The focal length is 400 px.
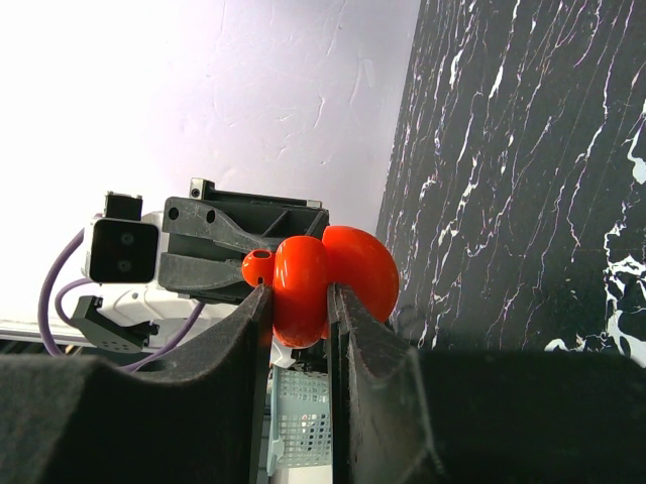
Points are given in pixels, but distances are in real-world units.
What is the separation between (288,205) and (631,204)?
17.8 cm

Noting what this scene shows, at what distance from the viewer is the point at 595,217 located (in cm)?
20.7

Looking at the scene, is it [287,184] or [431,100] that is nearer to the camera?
[431,100]

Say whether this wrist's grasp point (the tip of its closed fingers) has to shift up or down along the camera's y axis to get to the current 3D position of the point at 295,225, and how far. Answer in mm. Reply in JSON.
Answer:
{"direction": "up", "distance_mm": 29}

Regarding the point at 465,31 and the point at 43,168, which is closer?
the point at 465,31

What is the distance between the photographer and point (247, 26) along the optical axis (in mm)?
678

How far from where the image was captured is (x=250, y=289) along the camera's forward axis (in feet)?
0.76

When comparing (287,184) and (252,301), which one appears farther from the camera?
(287,184)

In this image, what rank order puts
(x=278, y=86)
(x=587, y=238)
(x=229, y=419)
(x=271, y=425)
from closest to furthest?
1. (x=229, y=419)
2. (x=587, y=238)
3. (x=278, y=86)
4. (x=271, y=425)

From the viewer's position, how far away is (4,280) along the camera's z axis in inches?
34.55

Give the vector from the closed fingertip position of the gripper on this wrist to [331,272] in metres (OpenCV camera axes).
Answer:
(0.011, -0.006, 0.002)

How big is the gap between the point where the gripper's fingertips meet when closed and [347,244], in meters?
0.03

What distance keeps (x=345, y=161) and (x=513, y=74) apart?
0.48 metres

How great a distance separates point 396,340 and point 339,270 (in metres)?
0.07

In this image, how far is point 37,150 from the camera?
2.495ft

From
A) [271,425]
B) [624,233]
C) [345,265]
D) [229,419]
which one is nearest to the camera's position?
[229,419]

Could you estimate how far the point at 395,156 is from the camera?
2.305ft

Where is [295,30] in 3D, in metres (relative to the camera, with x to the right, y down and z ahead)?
(-0.049, -0.371, 0.681)

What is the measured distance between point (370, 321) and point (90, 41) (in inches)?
31.93

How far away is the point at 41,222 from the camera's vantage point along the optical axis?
0.82m

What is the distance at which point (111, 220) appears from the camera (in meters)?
0.25

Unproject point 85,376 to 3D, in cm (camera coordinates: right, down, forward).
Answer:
(-1.9, 1.1, 3.2)

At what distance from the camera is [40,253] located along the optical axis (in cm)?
85.1

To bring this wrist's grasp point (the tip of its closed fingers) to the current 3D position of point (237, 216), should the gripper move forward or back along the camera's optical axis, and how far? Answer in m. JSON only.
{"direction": "forward", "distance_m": 0.088}

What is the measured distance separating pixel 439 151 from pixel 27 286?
928 mm

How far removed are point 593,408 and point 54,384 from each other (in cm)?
4.3

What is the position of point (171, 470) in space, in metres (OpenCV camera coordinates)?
(-0.019, 0.028, 0.049)
